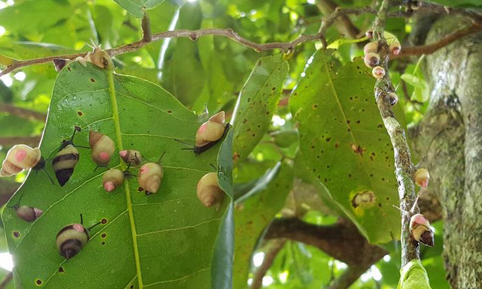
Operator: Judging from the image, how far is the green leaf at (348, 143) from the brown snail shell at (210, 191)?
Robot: about 12.2 cm
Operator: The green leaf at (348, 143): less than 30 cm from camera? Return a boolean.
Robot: false
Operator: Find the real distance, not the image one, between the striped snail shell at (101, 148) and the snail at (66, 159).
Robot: about 2.0 cm
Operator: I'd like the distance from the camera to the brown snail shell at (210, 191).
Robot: about 36.8 cm
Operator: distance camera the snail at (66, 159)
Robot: about 36.9 cm
